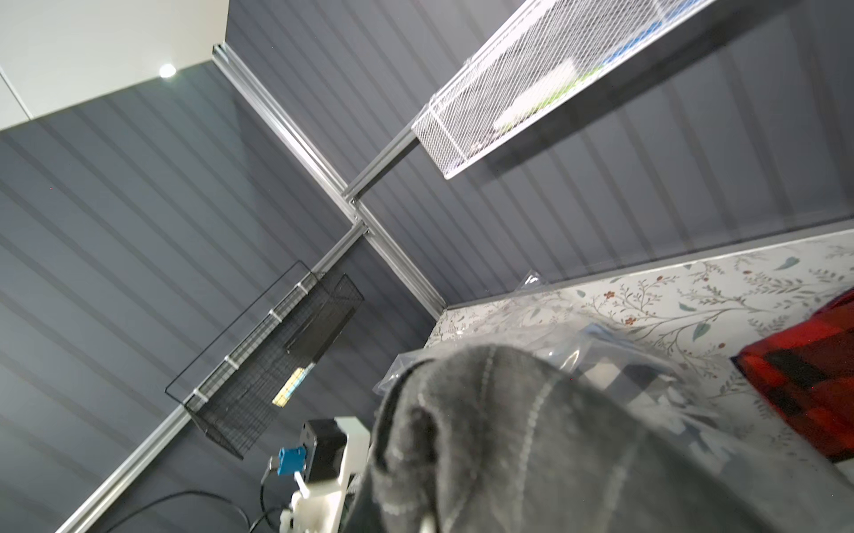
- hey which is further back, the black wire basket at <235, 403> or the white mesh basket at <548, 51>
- the black wire basket
